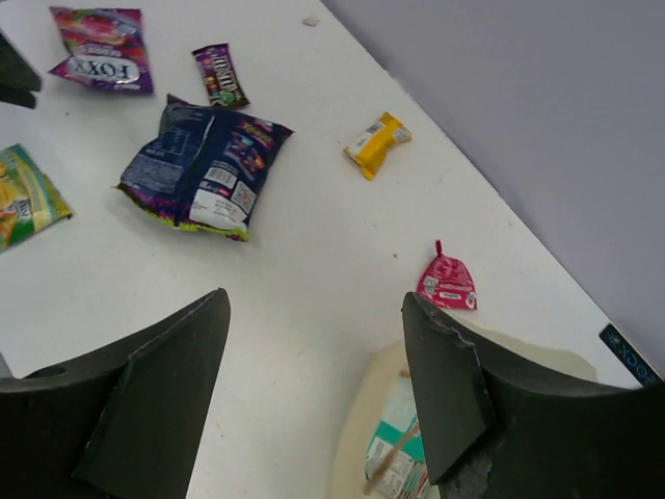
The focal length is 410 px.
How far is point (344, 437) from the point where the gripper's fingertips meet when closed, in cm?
39.8

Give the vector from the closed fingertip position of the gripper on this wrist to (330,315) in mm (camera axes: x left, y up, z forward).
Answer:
(-4, -64, 402)

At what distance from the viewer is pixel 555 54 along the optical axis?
48.2cm

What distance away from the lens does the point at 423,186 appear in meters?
0.650

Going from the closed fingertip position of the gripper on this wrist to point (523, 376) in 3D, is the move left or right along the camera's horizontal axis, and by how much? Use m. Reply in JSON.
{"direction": "right", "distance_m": 0.041}

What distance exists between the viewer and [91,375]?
72 mm

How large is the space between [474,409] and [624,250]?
596 mm

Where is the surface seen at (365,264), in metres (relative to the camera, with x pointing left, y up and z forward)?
(-0.046, -0.013, 0.586)

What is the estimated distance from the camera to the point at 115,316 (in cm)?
50.7

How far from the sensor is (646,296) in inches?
21.85

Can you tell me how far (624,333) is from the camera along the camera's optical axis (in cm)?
61.1

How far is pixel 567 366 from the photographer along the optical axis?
11.98 inches

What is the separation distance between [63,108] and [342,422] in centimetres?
60.2

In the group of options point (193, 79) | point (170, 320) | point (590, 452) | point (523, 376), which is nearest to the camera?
point (590, 452)

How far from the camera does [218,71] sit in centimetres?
65.1

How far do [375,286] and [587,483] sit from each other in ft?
1.731

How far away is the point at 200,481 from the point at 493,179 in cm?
60.4

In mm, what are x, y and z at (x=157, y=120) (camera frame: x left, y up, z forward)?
(269, 207, 618)

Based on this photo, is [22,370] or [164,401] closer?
[164,401]

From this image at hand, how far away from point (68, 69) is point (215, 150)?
0.907 feet

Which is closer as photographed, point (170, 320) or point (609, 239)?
point (170, 320)

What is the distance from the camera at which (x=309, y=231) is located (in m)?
0.591

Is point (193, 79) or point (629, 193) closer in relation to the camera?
point (629, 193)

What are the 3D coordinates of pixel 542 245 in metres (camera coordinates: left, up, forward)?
(-0.335, 0.016, 0.646)

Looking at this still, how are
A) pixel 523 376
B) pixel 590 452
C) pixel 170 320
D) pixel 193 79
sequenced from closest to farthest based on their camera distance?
pixel 590 452 → pixel 523 376 → pixel 170 320 → pixel 193 79

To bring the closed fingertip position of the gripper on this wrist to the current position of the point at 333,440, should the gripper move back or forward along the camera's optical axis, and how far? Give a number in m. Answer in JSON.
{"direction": "forward", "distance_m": 0.346}

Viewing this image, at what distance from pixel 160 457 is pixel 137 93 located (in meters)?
0.669
